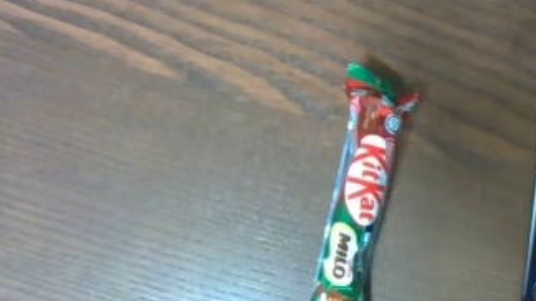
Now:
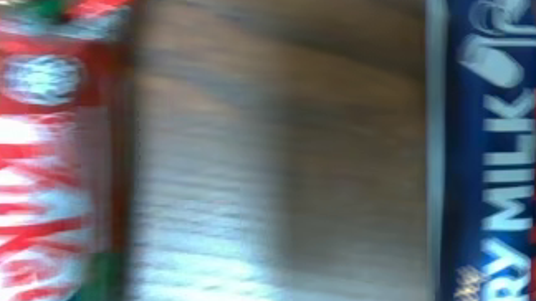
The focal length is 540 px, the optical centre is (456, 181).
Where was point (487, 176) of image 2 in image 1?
out of view
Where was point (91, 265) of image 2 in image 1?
[381, 211]
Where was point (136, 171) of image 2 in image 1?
[393, 176]
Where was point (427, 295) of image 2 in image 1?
[523, 264]
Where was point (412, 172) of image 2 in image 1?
[524, 198]
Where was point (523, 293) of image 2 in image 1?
out of view
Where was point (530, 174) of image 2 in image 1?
out of view
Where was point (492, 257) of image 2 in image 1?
out of view
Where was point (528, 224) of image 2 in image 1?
out of view
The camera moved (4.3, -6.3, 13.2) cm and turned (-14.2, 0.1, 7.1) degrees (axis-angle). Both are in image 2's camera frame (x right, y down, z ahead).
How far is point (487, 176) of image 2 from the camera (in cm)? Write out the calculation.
In image 1: out of view, so can't triangulate
Estimated depth ≈ 12.0 cm
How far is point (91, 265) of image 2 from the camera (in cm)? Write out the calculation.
In image 1: (381, 211)
Lens distortion: small
Corrected for the turn = (381, 211) rotated by (14.2, -0.1, -7.1) degrees = (375, 86)
Parallax in x = 375 - 91 = 284 px
Pixels from centre = 375 - 456 = -81 px
Depth = (focal length × move right - pixels from centre × move ahead) / parallax = (540 × 4.3 - (-81) × 13.2) / 284 = (2322 - (-1069.2)) / 284 = 3391.2 / 284 = 11.9 cm
